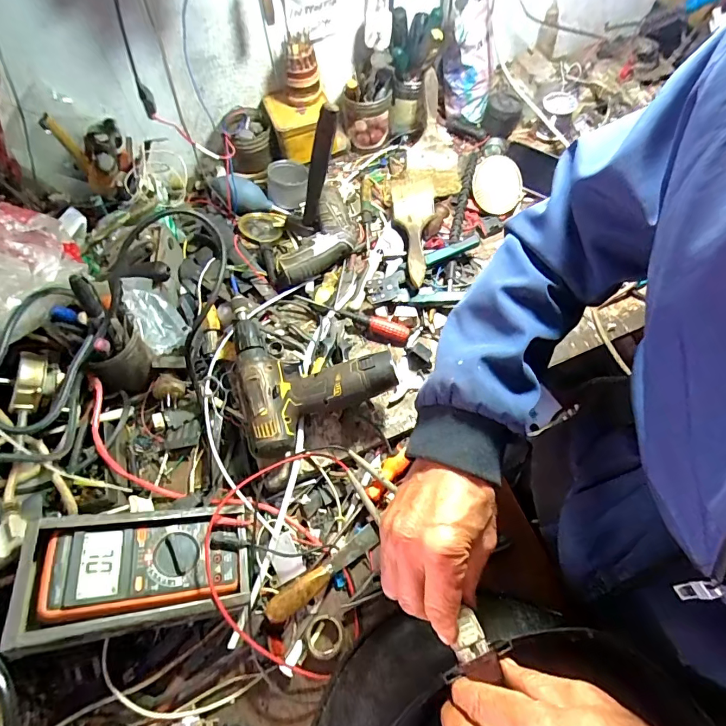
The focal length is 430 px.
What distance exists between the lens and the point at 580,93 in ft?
2.522

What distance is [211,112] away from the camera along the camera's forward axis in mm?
812

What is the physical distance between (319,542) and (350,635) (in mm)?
104

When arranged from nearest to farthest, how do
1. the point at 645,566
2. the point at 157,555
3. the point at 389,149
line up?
the point at 645,566 < the point at 157,555 < the point at 389,149

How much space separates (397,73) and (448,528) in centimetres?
74.1

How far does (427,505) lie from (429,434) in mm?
55

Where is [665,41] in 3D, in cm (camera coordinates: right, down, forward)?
(57.6, -61.2, 82.4)

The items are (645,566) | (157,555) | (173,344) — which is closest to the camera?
(645,566)

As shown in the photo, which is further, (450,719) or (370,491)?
(370,491)

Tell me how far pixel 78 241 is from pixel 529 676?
2.470 feet

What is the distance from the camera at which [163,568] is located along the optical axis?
1.478 feet

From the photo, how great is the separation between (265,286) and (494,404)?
0.429 metres

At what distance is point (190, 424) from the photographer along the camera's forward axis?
0.583 m

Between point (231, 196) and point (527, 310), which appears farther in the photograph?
point (231, 196)

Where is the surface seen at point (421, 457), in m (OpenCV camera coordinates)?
(0.045, 0.073, 0.336)

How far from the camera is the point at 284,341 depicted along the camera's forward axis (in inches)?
24.36

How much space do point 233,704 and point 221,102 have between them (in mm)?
919

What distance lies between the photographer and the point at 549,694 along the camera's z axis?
0.918 feet

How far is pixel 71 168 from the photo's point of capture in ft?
2.222

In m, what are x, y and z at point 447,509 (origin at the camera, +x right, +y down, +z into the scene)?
(0.058, 0.101, 0.299)

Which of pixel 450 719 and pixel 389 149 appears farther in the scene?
pixel 389 149

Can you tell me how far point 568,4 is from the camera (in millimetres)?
807

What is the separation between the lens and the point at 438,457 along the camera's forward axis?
1.072ft
